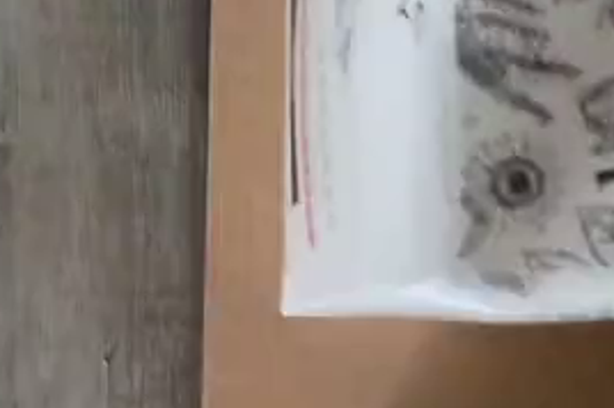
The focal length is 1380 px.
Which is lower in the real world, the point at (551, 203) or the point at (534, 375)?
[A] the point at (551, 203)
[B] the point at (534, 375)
B
